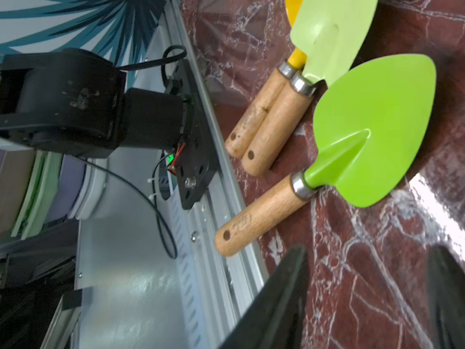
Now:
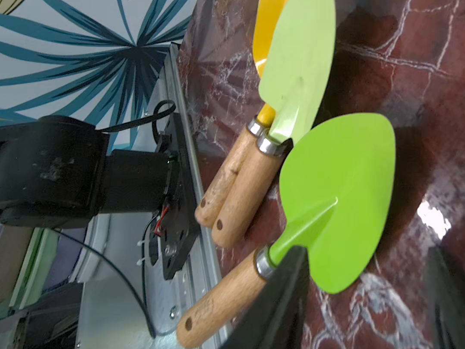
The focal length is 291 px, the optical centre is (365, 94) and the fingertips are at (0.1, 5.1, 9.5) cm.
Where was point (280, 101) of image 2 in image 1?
[312, 46]
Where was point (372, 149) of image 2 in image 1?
[413, 85]
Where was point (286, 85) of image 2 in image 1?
[319, 32]
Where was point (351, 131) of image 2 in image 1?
[393, 69]
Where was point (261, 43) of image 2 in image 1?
out of view
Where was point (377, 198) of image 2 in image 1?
[412, 127]
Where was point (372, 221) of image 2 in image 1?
[404, 147]
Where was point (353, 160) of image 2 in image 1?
[393, 95]
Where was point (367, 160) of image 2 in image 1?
[406, 95]
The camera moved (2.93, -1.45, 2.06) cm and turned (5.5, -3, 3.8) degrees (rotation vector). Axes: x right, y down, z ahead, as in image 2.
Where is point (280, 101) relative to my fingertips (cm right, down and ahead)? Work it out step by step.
In image 1: (312, 46)
Lens distortion: small
With the camera's turn undone = (312, 46) rotated by (-5.5, 3, -3.8) degrees = (326, 78)
Parallax in x = 326 − 280 = 46 px
Pixels from centre = 326 − 365 = -39 px
Depth = (focal length × move right − pixels from centre × move ahead) / parallax = (291 × 2.93 − (-39) × 2.06) / 46 = (852.63 − (-80.34)) / 46 = 932.97 / 46 = 20.3 cm
Right of the camera = (x − centre x) × depth / focal length = (280 − 365) × 20.3 / 291 = -5.9 cm
Down from the camera = (y − centre y) × depth / focal length = (101 − 94) × 20.3 / 291 = 0.5 cm
From the fingertips = (right, down, depth) − fingertips = (-5.9, 0.5, 20.3) − (0.1, 5.1, 9.5) = (-6.0, -4.6, 10.8) cm
Would the fingertips close on that exact spot? no
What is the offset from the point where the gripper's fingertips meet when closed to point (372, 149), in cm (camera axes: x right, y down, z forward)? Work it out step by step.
In image 1: (413, 85)
Lens distortion: small
With the camera's turn undone = (413, 85) rotated by (-5.5, 3, -3.8) degrees = (429, 109)
Parallax in x = 429 − 372 = 57 px
Pixels from centre = 429 − 365 = 64 px
Depth = (focal length × move right − pixels from centre × move ahead) / parallax = (291 × 2.93 − 64 × 2.06) / 57 = (852.63 − 131.84) / 57 = 720.79 / 57 = 12.6 cm
Right of the camera ≈ 0.3 cm
Down from the camera ≈ 2.2 cm
From the fingertips = (right, down, depth) − fingertips = (0.3, 2.2, 12.6) − (0.1, 5.1, 9.5) = (0.2, -2.9, 3.1) cm
Would the fingertips close on that exact spot? no
